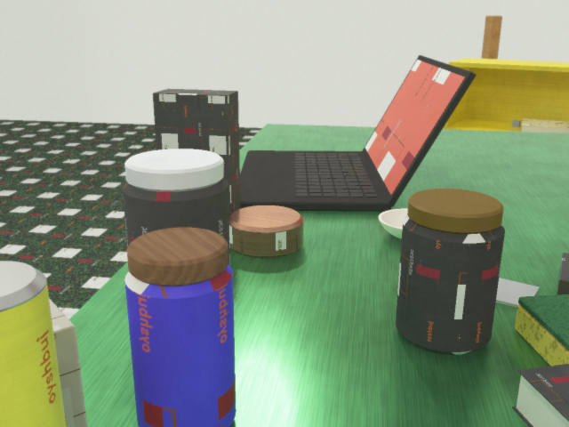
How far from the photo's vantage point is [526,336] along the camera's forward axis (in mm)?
476

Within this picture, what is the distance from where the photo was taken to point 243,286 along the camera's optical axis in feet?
1.878

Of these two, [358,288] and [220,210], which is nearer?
[220,210]

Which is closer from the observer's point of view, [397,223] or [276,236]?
[276,236]

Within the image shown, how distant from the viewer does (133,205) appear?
0.404 metres

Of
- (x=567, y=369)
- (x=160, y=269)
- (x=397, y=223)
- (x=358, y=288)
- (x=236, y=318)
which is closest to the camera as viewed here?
(x=160, y=269)

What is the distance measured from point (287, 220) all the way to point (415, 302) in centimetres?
22.7

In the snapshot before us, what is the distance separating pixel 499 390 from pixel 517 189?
54.5 centimetres

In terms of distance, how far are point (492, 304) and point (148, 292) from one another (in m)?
0.267

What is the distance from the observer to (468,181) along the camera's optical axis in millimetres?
935

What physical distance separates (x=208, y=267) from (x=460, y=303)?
8.21 inches

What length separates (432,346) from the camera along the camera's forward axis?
45.5cm

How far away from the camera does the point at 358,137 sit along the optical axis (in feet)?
4.153

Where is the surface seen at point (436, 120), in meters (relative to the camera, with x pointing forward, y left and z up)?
(0.764, -0.195, 0.119)

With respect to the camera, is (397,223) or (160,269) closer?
(160,269)

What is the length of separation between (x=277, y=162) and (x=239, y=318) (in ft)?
1.704

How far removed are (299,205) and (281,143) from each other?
43.3 cm

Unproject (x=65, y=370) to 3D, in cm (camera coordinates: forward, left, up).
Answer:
(33.4, 12.3, -8.8)

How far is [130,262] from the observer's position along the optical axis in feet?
1.089

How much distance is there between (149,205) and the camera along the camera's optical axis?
397 millimetres

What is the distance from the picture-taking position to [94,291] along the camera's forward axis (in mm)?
2086

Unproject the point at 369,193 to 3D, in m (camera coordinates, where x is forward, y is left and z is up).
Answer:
(0.826, -0.118, 0.028)

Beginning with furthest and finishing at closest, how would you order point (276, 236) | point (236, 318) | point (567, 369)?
point (276, 236)
point (236, 318)
point (567, 369)
